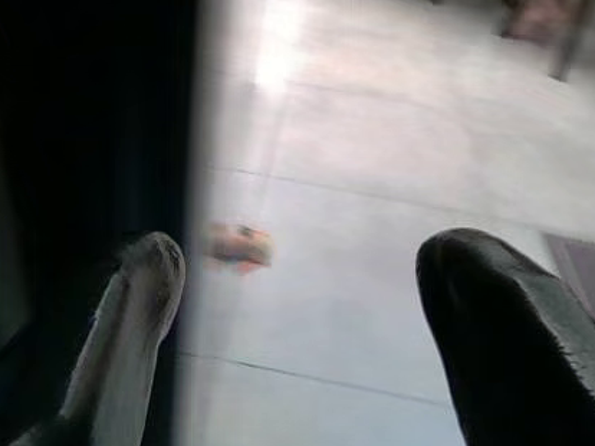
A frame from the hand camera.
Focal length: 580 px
> is the point at (546, 281) further away than 33 mm from cam
Yes or no?
Yes
> What distance separates the point at (585, 399) from the camera? Tell me briefly.
Approximately 64 mm.
> Determine whether the point at (163, 299) is positioned at a distance of less than 40 mm from the camera. Yes or no?
No
> How far into the scene is the point at (464, 294), counting from the camera? Tell me briefly.
87 mm.
> Looking at this photo, is the point at (102, 356) or the point at (143, 235) farther from where the picture was taken? Tell me briefly.
I think the point at (143, 235).
> What's the distance to the point at (541, 322) from the camera position? Tell me briefly.
Estimated at 71 mm.
